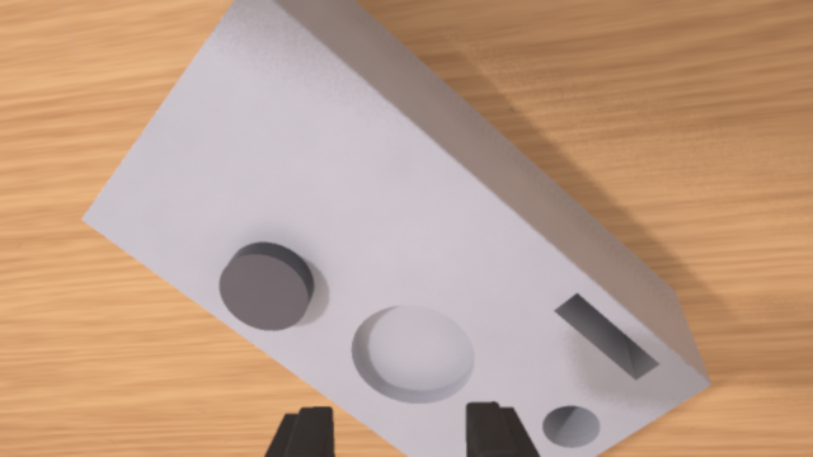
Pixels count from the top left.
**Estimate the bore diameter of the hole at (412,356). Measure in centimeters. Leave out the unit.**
4.6

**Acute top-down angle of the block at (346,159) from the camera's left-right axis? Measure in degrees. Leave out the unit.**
41

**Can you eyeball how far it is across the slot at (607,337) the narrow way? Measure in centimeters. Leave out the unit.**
1.1

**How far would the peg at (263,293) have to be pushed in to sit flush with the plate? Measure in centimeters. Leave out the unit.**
0.9

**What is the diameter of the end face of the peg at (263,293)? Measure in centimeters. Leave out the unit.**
3.2

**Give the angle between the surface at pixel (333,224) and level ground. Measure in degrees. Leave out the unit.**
0

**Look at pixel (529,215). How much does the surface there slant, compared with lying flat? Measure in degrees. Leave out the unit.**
89

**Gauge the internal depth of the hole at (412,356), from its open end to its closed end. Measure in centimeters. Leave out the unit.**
0.8

